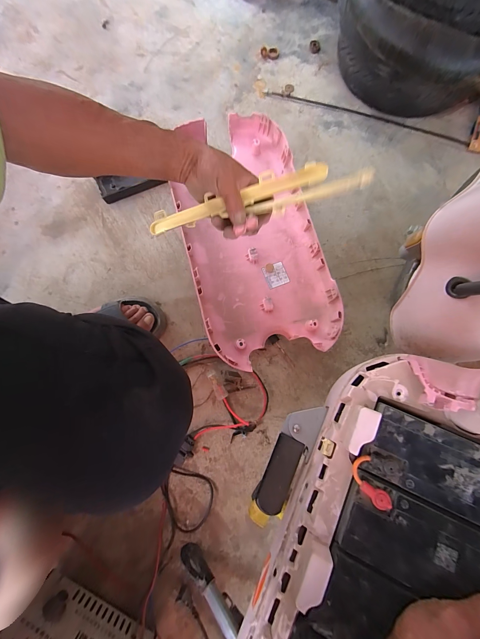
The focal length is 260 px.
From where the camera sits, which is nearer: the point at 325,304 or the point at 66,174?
the point at 66,174

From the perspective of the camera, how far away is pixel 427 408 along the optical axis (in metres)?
0.292

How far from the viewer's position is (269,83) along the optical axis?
2.315 feet

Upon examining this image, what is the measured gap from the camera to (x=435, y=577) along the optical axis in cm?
24.5

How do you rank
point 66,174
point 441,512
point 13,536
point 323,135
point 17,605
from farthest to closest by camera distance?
point 323,135
point 13,536
point 17,605
point 66,174
point 441,512

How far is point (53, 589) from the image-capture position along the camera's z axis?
446 mm

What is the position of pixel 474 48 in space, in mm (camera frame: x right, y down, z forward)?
(487, -565, 534)

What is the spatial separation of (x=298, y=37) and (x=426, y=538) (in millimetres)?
1141

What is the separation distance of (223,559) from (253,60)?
121.7 centimetres

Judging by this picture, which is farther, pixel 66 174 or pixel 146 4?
pixel 146 4

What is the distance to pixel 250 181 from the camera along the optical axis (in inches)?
14.20

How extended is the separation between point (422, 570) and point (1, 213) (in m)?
0.956

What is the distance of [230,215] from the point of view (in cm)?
35.1

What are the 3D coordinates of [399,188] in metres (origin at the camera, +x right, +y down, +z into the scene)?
(0.407, -0.333, 0.655)

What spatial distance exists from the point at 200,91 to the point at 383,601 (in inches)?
39.45

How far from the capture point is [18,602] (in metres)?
0.416

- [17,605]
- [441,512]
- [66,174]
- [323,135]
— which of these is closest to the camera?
[441,512]

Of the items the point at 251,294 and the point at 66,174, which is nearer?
the point at 66,174

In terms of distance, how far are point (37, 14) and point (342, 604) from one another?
1.411m

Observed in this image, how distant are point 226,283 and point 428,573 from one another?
1.550ft

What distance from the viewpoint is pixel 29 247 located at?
1.958 ft

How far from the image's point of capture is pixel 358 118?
0.692m

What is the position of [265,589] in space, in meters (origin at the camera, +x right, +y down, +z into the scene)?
(0.029, 0.310, 0.295)
